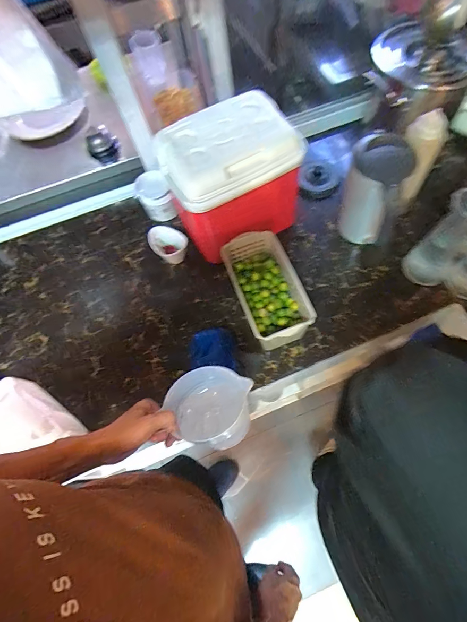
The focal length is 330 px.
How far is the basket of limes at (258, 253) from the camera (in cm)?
78.5
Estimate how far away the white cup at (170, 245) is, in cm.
88.0
